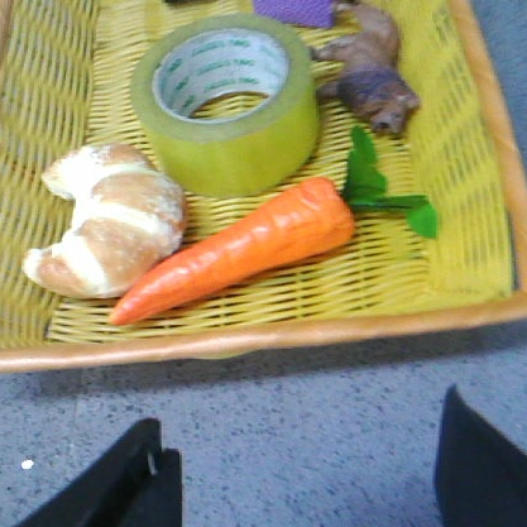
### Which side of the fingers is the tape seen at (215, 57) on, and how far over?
5.5 centimetres left

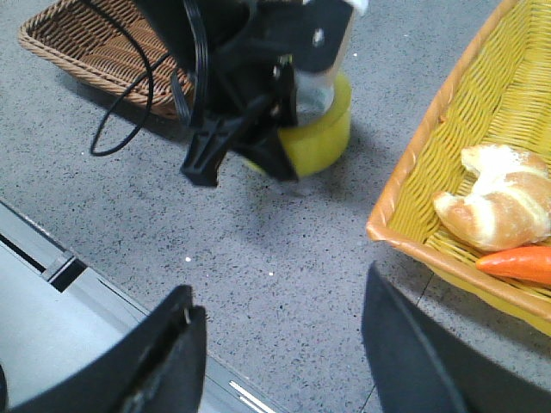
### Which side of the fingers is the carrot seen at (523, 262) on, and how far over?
17.1 centimetres right

